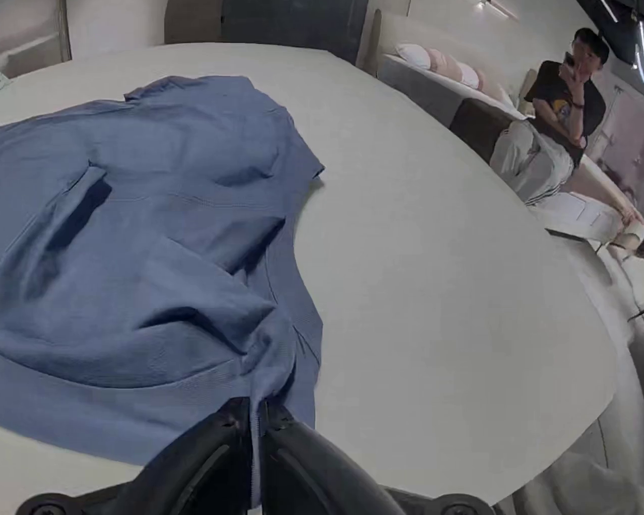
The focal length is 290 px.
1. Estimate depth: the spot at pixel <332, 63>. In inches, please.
33.8 in, roughly.
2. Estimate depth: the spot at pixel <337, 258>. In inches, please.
7.9 in, roughly.
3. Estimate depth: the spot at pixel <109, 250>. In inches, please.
6.0 in, roughly.
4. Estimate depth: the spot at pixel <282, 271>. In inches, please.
7.1 in, roughly.
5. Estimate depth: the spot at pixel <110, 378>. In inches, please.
4.1 in, roughly.
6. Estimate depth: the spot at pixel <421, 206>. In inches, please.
11.0 in, roughly.
